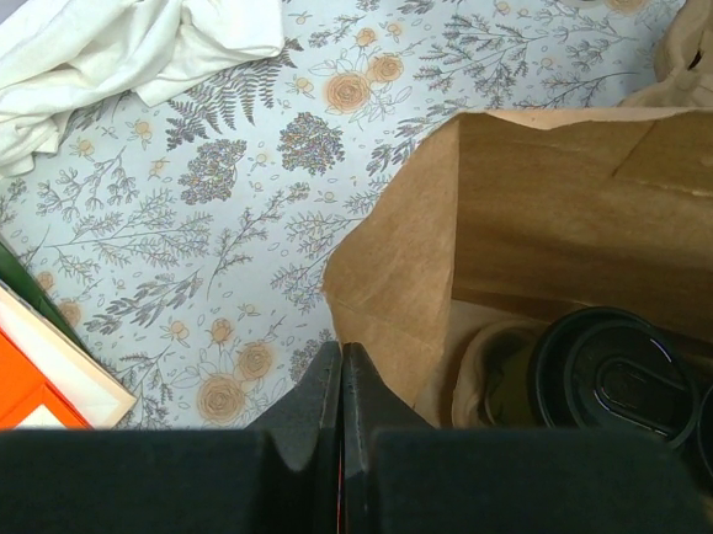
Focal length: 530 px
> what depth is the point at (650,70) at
I'd say 0.455 meters.
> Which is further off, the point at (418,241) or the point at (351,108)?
The point at (351,108) sits farther back.
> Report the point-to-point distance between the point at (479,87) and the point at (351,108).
The distance is about 0.114 meters.
